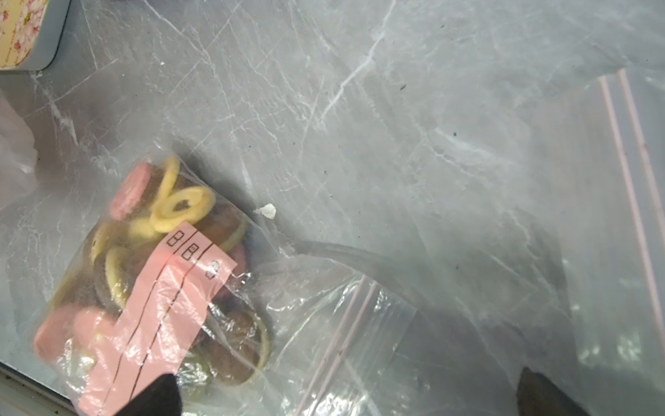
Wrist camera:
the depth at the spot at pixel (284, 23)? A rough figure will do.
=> The spot at pixel (284, 23) sits about 19 cm away.
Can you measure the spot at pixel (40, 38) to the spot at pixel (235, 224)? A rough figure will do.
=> Approximately 23 cm.
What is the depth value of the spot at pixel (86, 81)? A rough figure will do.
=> I'd estimate 26 cm.
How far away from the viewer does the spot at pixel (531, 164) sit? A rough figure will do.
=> Its depth is about 13 cm.
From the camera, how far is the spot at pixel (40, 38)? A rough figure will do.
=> Somewhere near 27 cm.
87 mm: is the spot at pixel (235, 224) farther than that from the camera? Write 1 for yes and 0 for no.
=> 1
